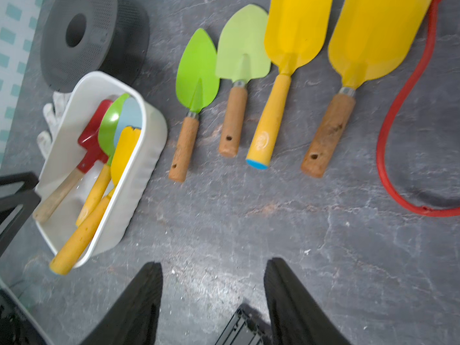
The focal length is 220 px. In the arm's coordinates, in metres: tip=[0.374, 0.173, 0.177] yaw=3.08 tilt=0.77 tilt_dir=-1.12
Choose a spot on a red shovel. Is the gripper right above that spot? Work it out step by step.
Red shovel: at (88, 137)
Where the gripper would land: (279, 230)
Error right in the image ≈ -0.298 m
Error up in the image ≈ 0.123 m
Image right, in the arm's axes = (cos(yaw), sin(yaw)) = (cos(3.08), sin(3.08)) = (-0.998, 0.062)
Image up, in the arm's axes = (-sin(yaw), cos(yaw)) = (-0.062, -0.998)
Move = error right · image right + error up · image up = -0.298 · (-0.998, 0.062) + 0.123 · (-0.062, -0.998) = (0.290, -0.141) m
Target = tip + move = (0.374, 0.173) + (0.290, -0.141) = (0.664, 0.032) m
Length of the move = √(0.290² + (-0.141)²) = 0.322 m
Lined up (within 0.02 m)? 0.322 ≥ 0.02, so no
